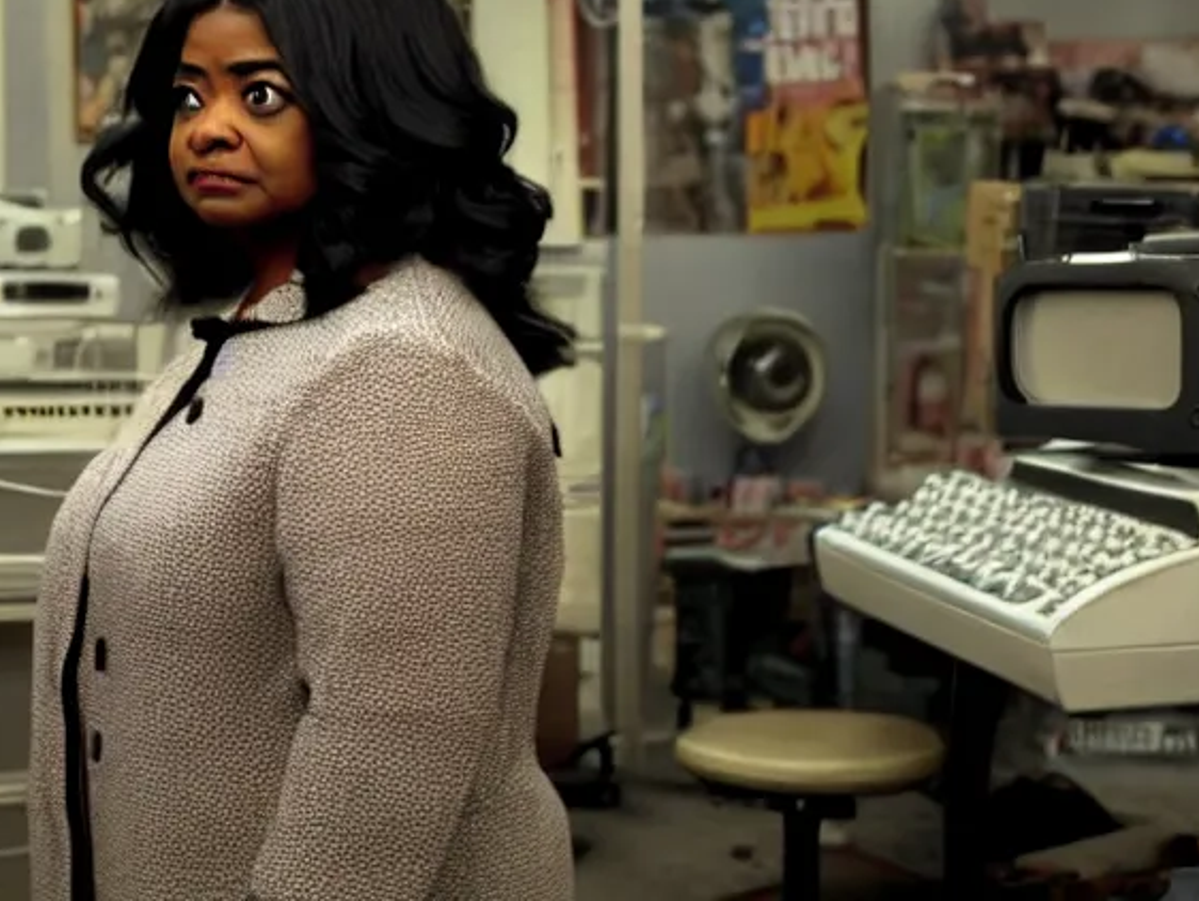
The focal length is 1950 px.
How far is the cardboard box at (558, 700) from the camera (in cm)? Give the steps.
Edges: (559, 630), (557, 767)
True span ≈ 21.9 cm
Span in the image = √((559 − 557)² + (767 − 630)²) = 137 px
Distance = focal length × true span ÷ span in the image = 1950 × 21.9 ÷ 137 = 311.7 cm
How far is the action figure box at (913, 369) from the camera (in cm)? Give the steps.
Edges: (925, 248), (918, 466)
True span ≈ 36.0 cm
Span in the image = √((925 − 918)² + (466 − 248)²) = 218 px
Distance = focal length × true span ÷ span in the image = 1950 × 36.0 ÷ 218 = 322.0 cm
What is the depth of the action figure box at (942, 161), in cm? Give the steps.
Edges: (951, 99), (948, 247)
True span ≈ 24.1 cm
Span in the image = √((951 − 948)² + (247 − 99)²) = 148 px
Distance = focal length × true span ÷ span in the image = 1950 × 24.1 ÷ 148 = 317.5 cm
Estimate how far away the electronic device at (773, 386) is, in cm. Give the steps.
Edges: (766, 310), (766, 445)
True span ≈ 22.2 cm
Span in the image = 445 − 310 = 135 px
Distance = focal length × true span ÷ span in the image = 1950 × 22.2 ÷ 135 = 320.7 cm
